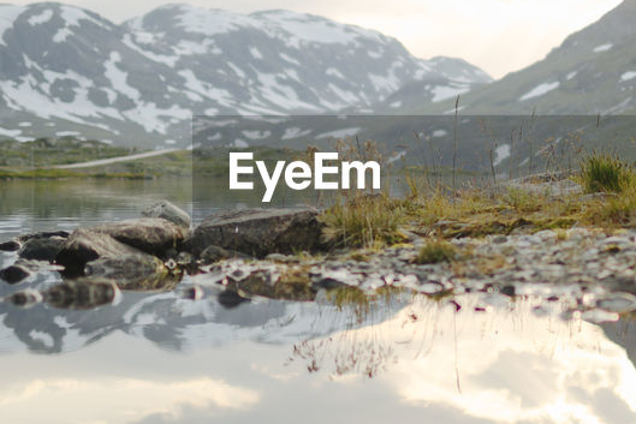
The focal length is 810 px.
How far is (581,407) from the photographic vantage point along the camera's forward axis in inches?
197

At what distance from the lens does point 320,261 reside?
11888 millimetres

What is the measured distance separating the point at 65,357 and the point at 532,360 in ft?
12.4

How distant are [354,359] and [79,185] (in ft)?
226

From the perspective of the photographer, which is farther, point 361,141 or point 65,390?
point 361,141

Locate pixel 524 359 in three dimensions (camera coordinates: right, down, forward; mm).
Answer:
(1637, 1163, 6249)

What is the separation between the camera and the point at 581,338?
6840mm

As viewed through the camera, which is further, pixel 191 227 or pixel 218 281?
pixel 191 227

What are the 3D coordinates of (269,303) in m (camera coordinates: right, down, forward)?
(-0.50, 1.02, 9.27)

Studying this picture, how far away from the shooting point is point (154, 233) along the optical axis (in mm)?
13963

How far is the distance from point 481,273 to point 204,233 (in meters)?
5.52

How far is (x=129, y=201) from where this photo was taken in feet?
146

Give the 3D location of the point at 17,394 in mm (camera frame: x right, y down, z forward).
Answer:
(-2022, 1243, 5930)

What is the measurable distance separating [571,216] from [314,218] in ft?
13.6

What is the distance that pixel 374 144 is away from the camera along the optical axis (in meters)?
13.2

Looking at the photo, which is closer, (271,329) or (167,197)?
(271,329)

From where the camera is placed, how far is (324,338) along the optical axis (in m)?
7.36

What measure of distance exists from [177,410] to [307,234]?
802 centimetres

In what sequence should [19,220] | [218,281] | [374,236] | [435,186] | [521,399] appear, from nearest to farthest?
1. [521,399]
2. [218,281]
3. [374,236]
4. [435,186]
5. [19,220]

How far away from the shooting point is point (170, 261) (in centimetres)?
1319

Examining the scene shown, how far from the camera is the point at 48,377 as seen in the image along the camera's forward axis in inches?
250

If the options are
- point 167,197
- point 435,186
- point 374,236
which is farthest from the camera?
point 167,197

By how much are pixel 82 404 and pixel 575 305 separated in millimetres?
4897
